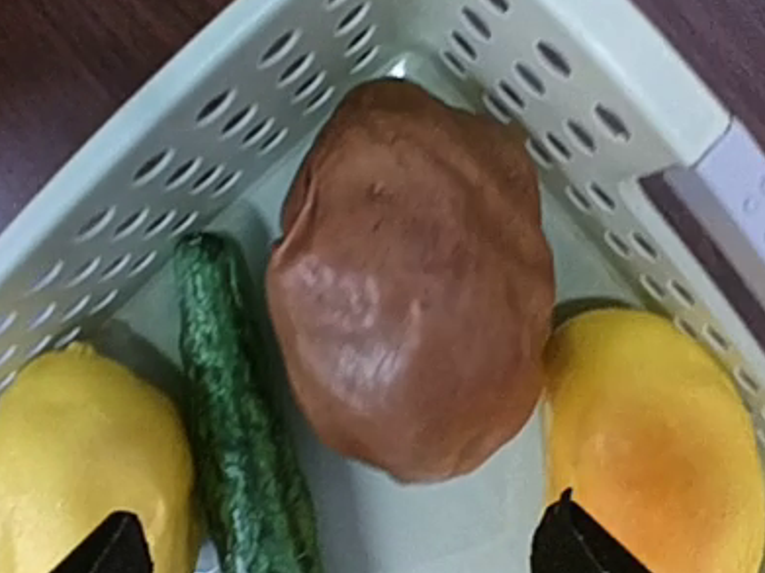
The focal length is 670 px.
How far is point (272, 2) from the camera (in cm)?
9.6
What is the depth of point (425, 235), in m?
0.117
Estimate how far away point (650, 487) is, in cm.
12.0
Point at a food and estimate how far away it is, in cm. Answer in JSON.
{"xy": [411, 263], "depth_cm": 11.6}
